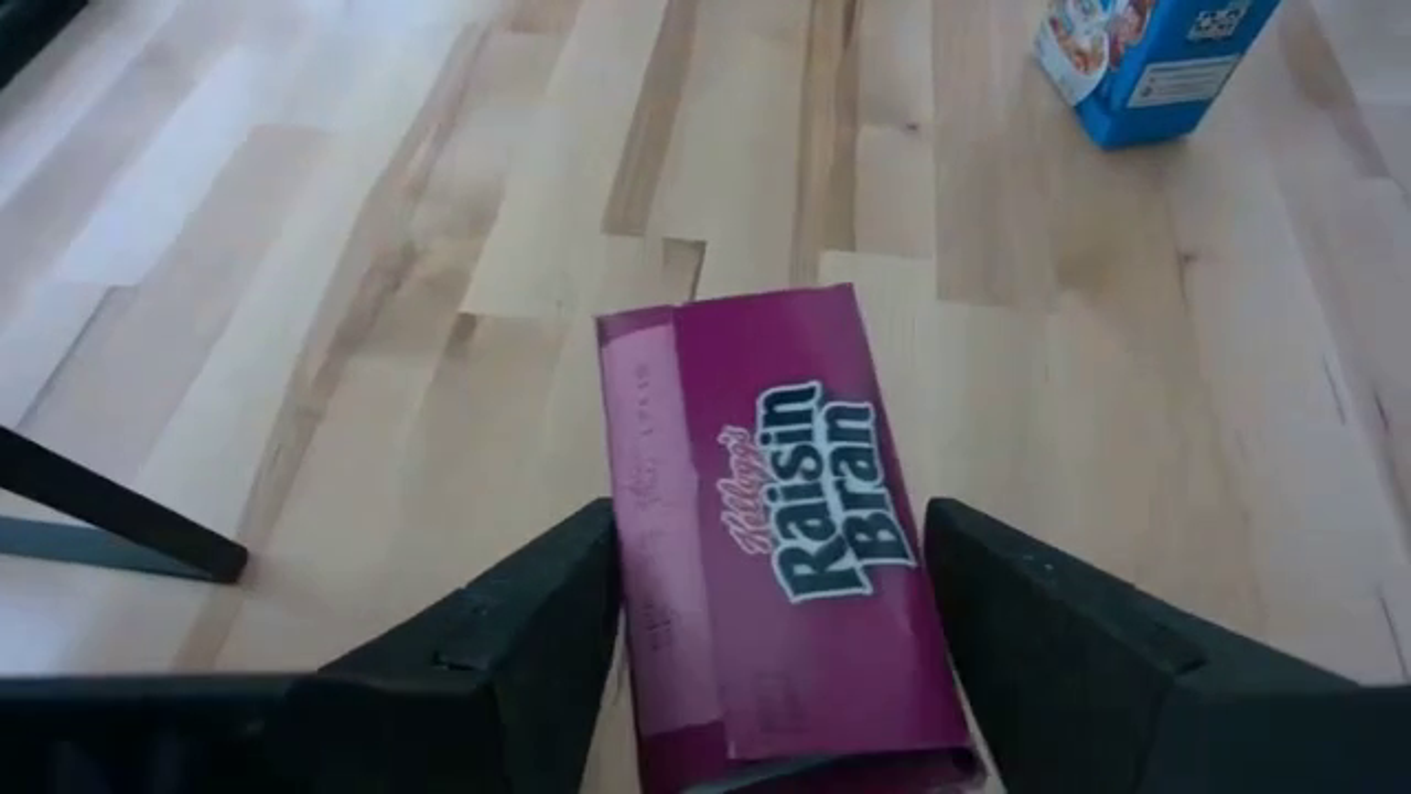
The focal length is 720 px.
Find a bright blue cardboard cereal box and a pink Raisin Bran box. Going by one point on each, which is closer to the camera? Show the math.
Bright blue cardboard cereal box: pixel (1138, 56), depth ≈ 26.1 cm
Pink Raisin Bran box: pixel (790, 671), depth ≈ 8.0 cm
Compare the depths: 8.0 < 26.1
Answer: pink Raisin Bran box
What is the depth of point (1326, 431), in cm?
22.9
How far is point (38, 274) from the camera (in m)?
0.285
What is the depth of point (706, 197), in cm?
29.2
